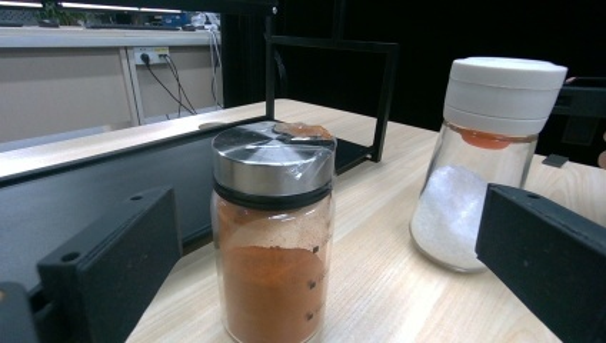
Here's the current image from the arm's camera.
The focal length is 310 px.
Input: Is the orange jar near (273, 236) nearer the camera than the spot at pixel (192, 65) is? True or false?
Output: true
